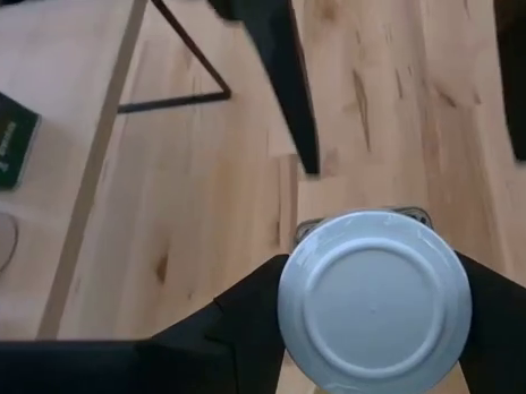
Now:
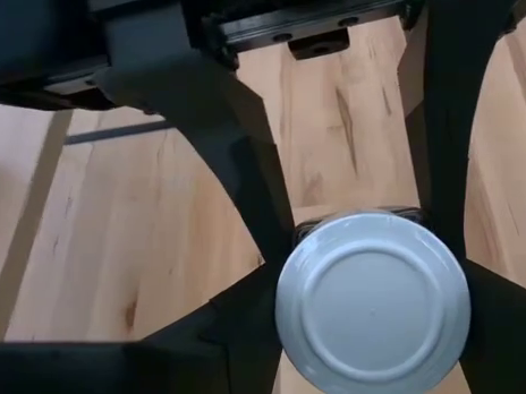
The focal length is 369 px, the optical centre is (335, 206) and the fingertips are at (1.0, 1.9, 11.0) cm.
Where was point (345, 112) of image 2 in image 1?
[360, 92]
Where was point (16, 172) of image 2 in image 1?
[78, 135]
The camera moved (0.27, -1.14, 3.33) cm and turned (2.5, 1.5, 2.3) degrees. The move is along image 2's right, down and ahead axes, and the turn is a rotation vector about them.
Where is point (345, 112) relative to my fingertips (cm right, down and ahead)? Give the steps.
Match in image 1: (360, 92)
Lens distortion: small
Corrected for the turn = (360, 92) rotated by (-2.5, -1.5, -2.3) degrees = (346, 109)
Parallax in y = 109 − 112 = -3 px, too small to triangulate
Estimated depth ≈ 35.1 cm
Right of the camera = (x − centre x) × depth ÷ focal length = (345 − 335) × 35.1 ÷ 369 = 1.0 cm
Down from the camera = (y − centre y) × depth ÷ focal length = (112 − 206) × 35.1 ÷ 369 = -8.9 cm
Offset = (right, down, depth) − fingertips = (1.0, -8.9, 35.1) − (1.0, 1.9, 11.0) = (0.0, -10.8, 24.1) cm
If I closed now, would that point be between the fingertips? no
